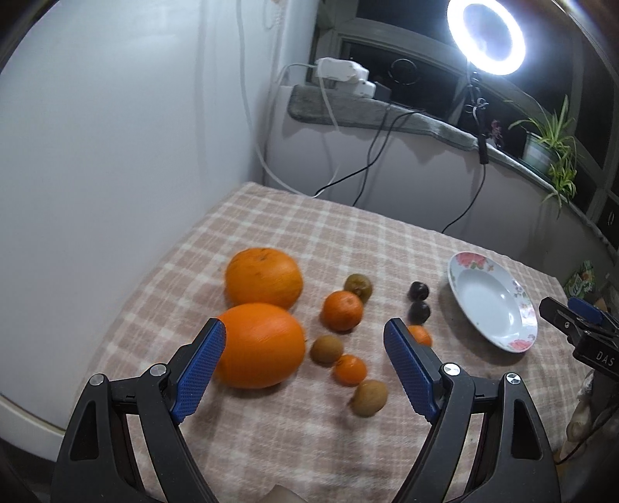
(1) Camera distance of the point at [291, 363]?
Solution: 6 inches
(2) Camera distance of the point at [199, 324]?
Solution: 8 inches
(3) Camera distance of the point at [250, 339]?
Solution: 6 inches
(4) Camera distance of the point at [160, 339]?
Solution: 7 inches
(5) Camera distance of the point at [376, 309]?
Solution: 10 inches
